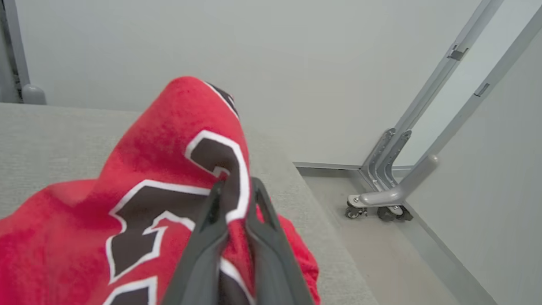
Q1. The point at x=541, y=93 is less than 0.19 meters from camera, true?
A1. no

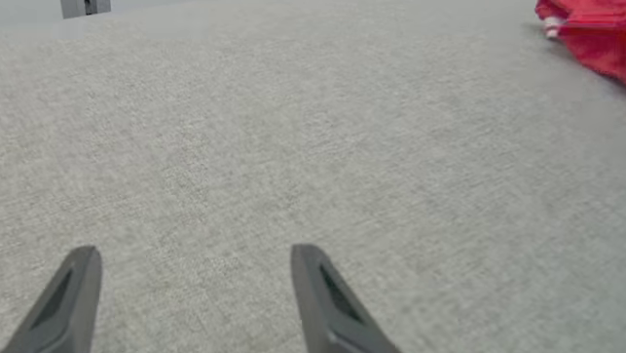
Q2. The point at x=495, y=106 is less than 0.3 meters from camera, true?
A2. yes

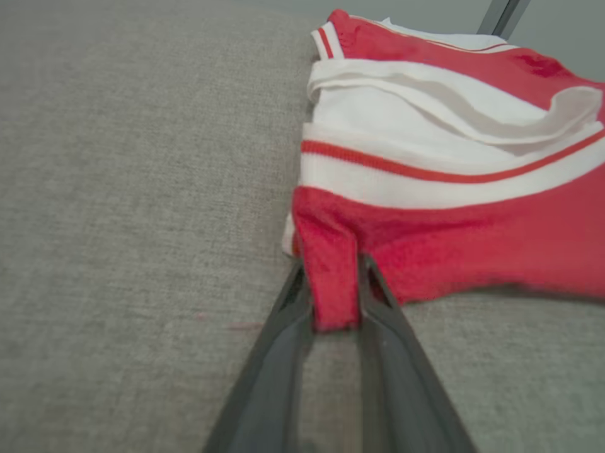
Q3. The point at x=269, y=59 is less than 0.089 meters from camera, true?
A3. no

